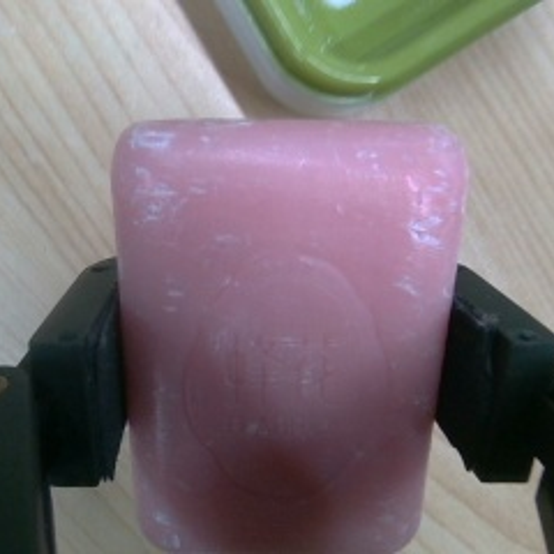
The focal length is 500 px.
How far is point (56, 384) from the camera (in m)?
0.07
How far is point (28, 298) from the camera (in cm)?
14.8
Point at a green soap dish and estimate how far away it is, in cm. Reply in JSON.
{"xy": [335, 51], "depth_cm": 10.5}
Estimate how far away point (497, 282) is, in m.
0.16
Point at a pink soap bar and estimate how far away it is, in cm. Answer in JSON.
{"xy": [289, 218], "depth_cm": 6.9}
